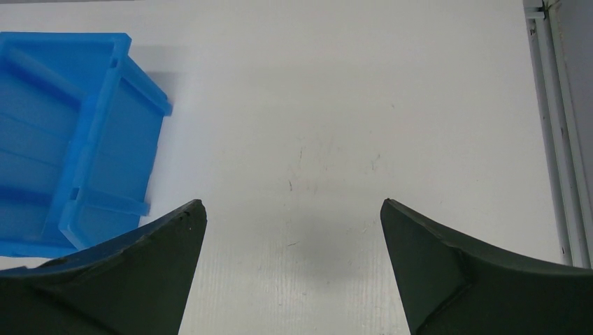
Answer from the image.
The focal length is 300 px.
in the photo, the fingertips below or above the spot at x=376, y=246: above
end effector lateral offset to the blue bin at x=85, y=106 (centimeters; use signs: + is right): -29.8
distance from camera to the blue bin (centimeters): 42.2
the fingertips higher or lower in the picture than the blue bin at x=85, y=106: lower
